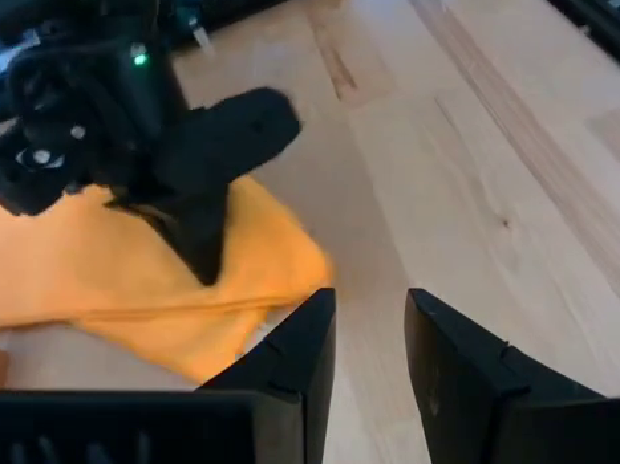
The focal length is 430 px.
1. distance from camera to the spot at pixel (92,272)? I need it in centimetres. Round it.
33 cm.
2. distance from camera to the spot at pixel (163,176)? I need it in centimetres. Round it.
20 cm.
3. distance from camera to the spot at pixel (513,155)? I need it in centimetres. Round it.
28 cm.
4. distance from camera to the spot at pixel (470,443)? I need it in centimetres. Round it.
7 cm.
